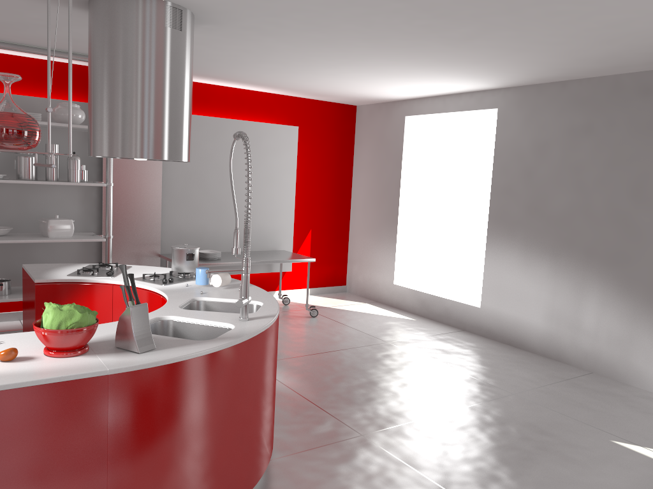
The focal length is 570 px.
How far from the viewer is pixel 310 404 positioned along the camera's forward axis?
3989 millimetres

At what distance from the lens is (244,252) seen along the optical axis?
2733 millimetres

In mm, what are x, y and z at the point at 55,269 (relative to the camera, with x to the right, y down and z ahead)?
(-1830, 170, 3823)

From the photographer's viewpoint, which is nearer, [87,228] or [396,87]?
[87,228]

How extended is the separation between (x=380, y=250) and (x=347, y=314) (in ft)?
3.73

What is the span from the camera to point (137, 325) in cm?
221

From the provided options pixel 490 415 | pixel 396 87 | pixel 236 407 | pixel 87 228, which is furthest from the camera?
pixel 396 87

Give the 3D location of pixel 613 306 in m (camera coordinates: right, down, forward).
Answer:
(2.47, 0.53, 4.86)

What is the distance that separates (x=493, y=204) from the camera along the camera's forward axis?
5881 mm

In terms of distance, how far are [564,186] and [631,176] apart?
611mm

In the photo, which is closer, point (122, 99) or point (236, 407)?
point (236, 407)

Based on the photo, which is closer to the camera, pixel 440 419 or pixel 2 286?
pixel 440 419

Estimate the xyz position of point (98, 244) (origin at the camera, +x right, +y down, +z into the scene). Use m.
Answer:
(-2.33, 0.00, 5.78)

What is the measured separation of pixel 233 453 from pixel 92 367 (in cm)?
81

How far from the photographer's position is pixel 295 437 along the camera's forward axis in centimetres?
347

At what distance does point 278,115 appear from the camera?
7.09 m

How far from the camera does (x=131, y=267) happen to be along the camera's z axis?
4.06 metres

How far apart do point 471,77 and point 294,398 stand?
3328 millimetres

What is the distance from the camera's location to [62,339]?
2.06m

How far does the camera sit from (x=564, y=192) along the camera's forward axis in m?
5.22

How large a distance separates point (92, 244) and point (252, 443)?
380 centimetres

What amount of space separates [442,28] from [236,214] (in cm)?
195

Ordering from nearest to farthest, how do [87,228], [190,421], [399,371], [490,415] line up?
[190,421]
[490,415]
[399,371]
[87,228]
